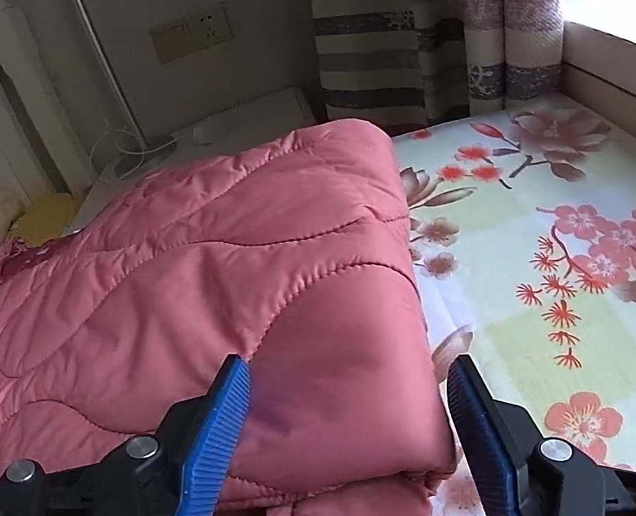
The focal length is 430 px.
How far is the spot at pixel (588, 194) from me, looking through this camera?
8.1 in
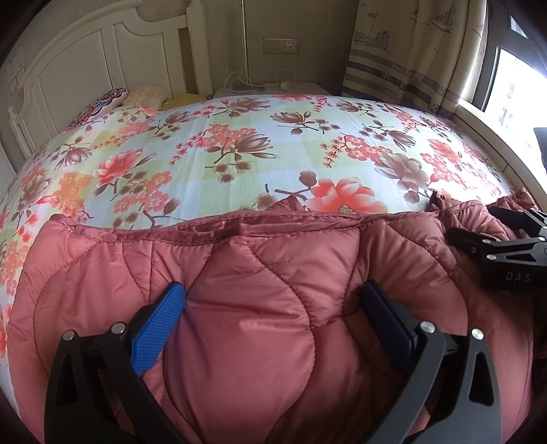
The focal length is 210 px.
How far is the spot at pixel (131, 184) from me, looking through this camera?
7.9 in
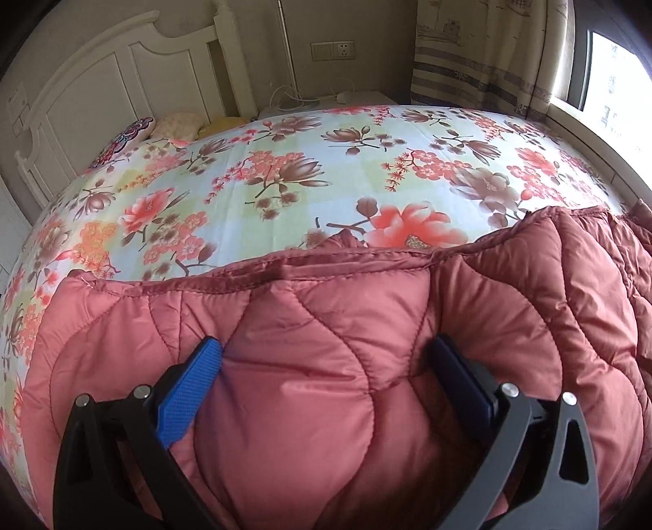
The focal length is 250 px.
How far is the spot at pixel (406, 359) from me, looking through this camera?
3.7 in
